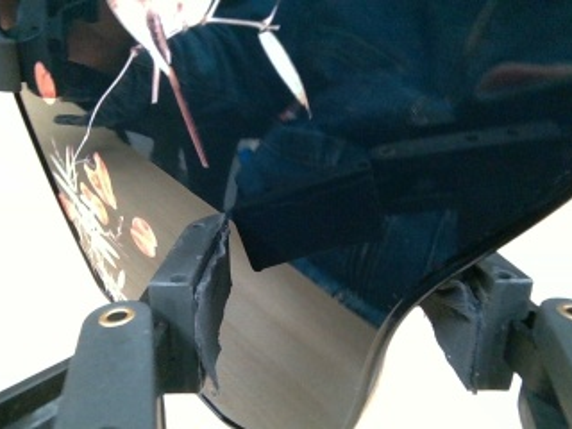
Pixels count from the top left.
<question>The tray near x=445, y=134 is how far from the camera (cm)? Number only.</question>
<answer>6.0</answer>
<question>does the surface at x=70, y=272 sit further than 10 cm away from the lens
Answer yes or no.</question>
<answer>yes</answer>
<question>Need to know the nearer one: the surface at x=29, y=353 or the surface at x=206, y=285.</question>
<answer>surface at x=206, y=285</answer>
<question>In three-dimensional space, how far apart are the surface at x=29, y=353 and the tray near x=445, y=134 (cm)? Number only.</question>
<answer>22.8</answer>
<question>Camera-to-surface at x=72, y=308 range (cm)? Number only.</question>
<answer>21.8</answer>
<question>I want to know how far the surface at x=442, y=372 is from the surface at x=70, y=272. In cm, please. Number only.</question>
<answer>21.6</answer>
<question>Say the depth of the surface at x=562, y=67. In cm, please. Number only.</question>
<answer>4.9</answer>
<question>Where along the depth axis is the surface at x=442, y=372, counting from the camera (cm)? Number only.</question>
<answer>19.4</answer>
